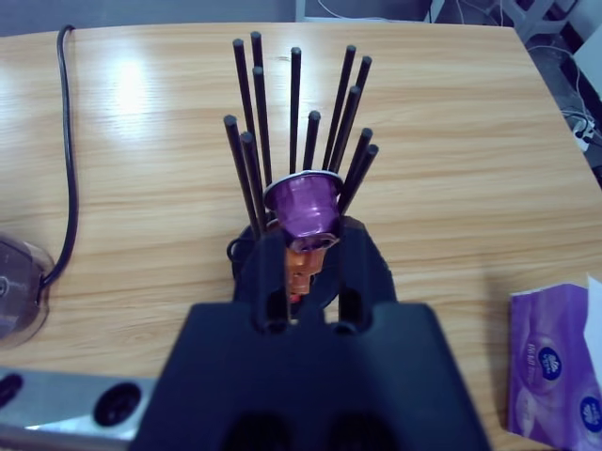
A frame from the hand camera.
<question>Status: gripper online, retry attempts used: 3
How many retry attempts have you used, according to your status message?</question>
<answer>3 attempts</answer>
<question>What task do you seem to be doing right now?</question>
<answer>Handling a coffee capsule</answer>
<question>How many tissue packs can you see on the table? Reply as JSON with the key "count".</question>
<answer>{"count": 1}</answer>
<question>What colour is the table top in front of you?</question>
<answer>Light wood brown</answer>
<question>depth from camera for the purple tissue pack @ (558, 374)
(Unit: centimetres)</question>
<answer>approximately 20.3 centimeters</answer>
